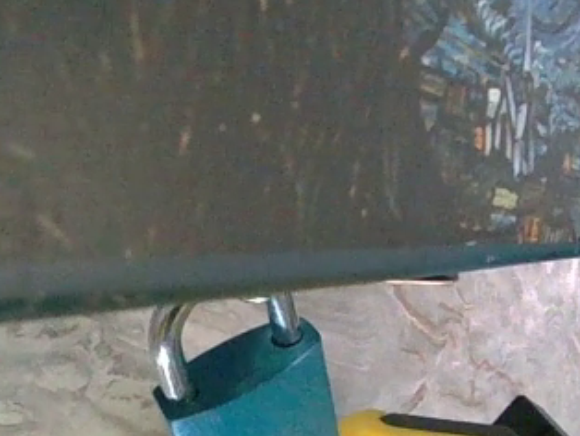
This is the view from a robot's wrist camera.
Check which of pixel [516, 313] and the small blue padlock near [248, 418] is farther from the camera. pixel [516, 313]
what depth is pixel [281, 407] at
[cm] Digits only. 11
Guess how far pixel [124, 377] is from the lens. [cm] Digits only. 14
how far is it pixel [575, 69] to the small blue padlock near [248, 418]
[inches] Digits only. 3
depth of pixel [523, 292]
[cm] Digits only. 32
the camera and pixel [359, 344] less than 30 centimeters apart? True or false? true
